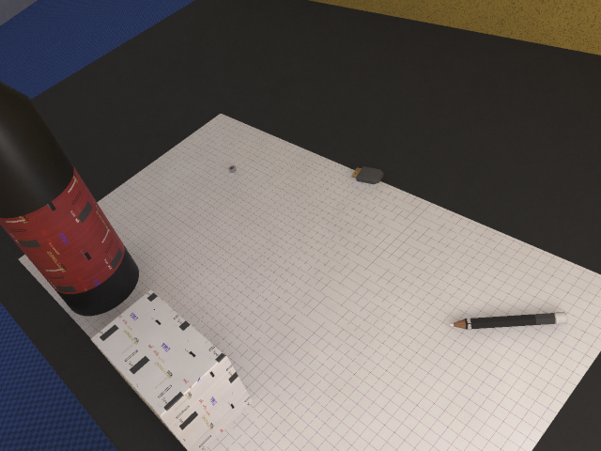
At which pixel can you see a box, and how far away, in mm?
(174,370), 456 mm

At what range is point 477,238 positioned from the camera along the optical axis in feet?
1.918

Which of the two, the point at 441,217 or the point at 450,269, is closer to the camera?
the point at 450,269

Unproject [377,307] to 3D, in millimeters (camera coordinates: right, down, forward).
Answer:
(74, 80, 551)

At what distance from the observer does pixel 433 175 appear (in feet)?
2.190

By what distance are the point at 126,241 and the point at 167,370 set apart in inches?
11.35

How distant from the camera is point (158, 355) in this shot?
0.470 m

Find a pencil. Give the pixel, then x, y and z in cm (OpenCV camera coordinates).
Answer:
(512, 320), at (18.5, 8.3, 49.8)

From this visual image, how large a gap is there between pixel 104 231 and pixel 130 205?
0.552ft

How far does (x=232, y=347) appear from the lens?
0.556 m

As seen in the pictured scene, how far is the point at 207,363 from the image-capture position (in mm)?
454

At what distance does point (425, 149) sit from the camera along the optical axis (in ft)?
2.306

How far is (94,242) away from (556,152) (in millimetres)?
516

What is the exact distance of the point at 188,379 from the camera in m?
0.447

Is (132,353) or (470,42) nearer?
(132,353)

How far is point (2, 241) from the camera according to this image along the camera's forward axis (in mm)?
767

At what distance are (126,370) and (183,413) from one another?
0.062 meters

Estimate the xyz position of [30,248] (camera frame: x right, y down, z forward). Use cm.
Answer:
(-26.5, 2.3, 55.3)

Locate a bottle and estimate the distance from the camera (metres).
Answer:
(24, 179), 0.502 metres

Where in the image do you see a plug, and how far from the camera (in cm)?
(368, 175), 68.1 cm
